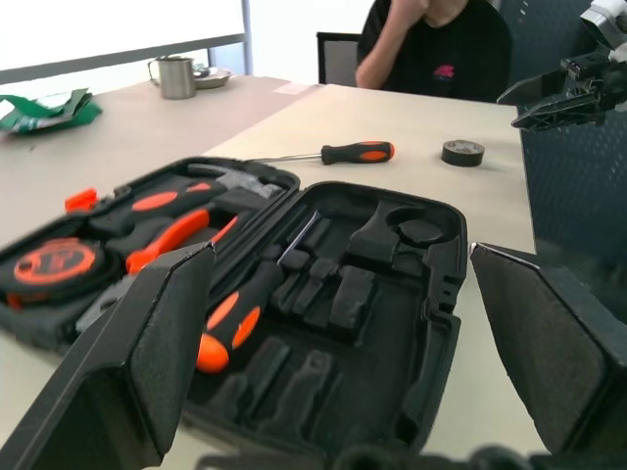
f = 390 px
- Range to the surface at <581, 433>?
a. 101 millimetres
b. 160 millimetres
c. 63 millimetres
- c. 63 millimetres
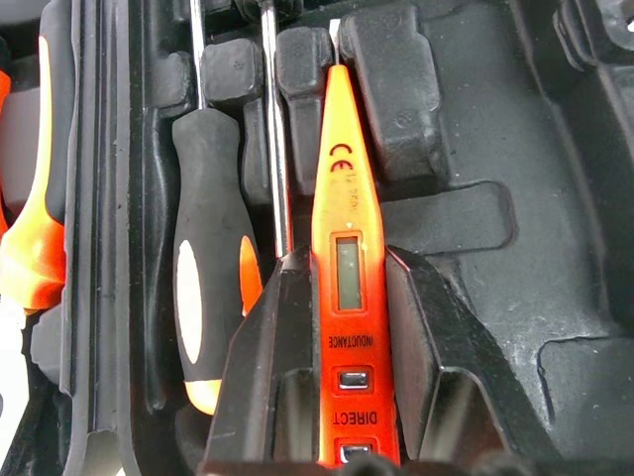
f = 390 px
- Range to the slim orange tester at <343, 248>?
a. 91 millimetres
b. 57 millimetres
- a. 91 millimetres
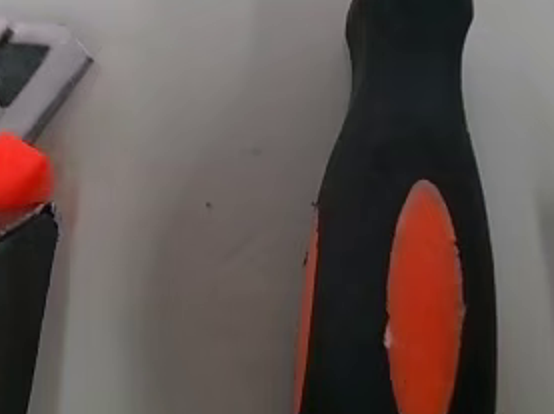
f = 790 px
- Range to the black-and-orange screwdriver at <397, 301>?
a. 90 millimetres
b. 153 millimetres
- a. 90 millimetres
